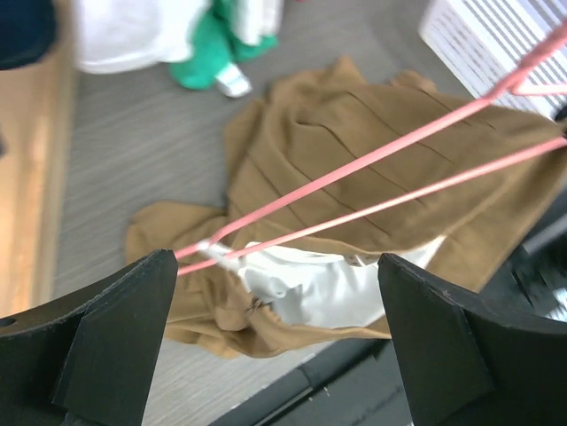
Operator: In this wrist-cam shot, is the skirt near <310, 115> on the left or the right side of the fingers?
Robot: right
Operator: Is the skirt near <310, 115> beyond where the jaws end up after a 700 mm advance along their pointing direction? Return a boolean.
Robot: false
